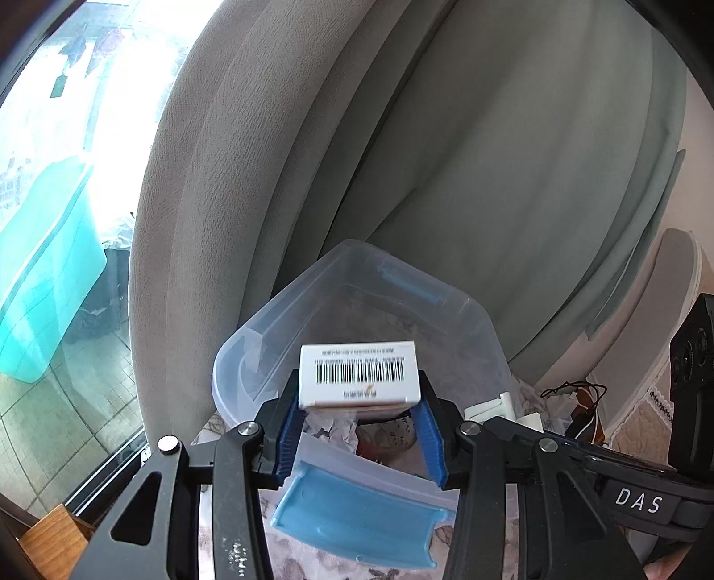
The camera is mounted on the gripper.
| distance camera to the surface at <347, 209> | 467 millimeters |
| the surface at <400, 143> z distance from camera | 390 millimeters |
| 3D dist the surface at <226, 233> to the surface at <434, 115> | 393 millimeters |
| camera depth of the surface at <396, 278> | 354 millimeters |
